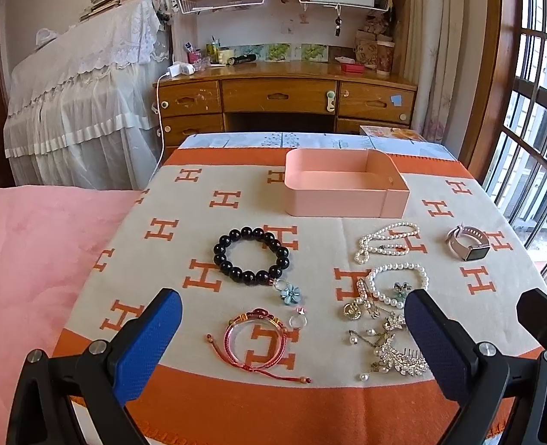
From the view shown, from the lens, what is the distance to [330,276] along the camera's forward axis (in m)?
0.29

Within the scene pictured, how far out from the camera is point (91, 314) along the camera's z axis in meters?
0.26

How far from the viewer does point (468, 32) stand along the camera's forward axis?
0.60 metres

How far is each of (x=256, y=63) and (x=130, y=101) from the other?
69.4 cm

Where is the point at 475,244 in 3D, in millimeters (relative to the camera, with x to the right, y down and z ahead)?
(294, 35, 305)

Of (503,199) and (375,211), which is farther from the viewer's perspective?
(503,199)

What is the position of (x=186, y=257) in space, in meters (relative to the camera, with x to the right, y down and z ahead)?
(-0.112, 0.045, 0.325)

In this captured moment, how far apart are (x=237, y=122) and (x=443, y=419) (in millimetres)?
1281

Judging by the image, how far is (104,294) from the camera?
278 mm

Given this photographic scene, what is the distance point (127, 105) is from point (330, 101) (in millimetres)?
940

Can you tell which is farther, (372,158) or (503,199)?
(503,199)

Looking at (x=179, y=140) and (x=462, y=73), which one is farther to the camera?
(x=179, y=140)

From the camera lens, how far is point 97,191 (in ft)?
2.33

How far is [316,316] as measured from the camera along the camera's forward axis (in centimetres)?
25.7

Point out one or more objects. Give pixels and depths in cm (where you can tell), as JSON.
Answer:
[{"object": "black bead bracelet", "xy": [253, 254]}, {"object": "pink tray", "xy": [346, 186]}, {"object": "matt woven blanket", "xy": [188, 200], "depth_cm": 41.9}]

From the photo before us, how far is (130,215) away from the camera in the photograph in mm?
395

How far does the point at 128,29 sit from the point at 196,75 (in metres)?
0.50

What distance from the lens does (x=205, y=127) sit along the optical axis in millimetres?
1160
